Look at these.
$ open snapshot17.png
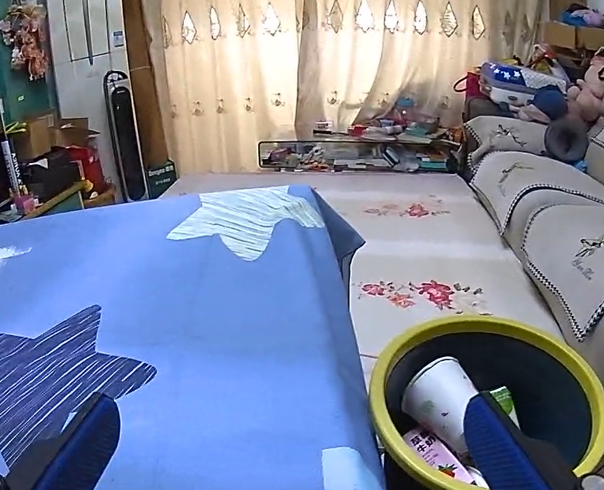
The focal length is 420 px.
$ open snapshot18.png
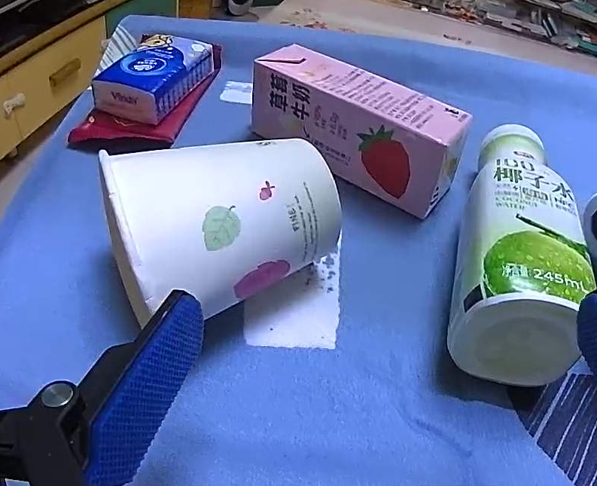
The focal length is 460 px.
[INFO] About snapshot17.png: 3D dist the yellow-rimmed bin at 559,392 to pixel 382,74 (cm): 271.9
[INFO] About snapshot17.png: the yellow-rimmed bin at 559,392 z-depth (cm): 36.1
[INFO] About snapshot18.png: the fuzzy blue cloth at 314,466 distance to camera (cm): 15.0
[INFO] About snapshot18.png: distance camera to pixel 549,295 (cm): 13.3
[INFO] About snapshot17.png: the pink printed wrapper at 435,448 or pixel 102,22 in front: pink printed wrapper at 435,448
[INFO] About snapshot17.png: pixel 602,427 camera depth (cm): 27.0
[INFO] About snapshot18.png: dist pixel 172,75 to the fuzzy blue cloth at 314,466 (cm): 22.9
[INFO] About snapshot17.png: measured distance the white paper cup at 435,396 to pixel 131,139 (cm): 254.8
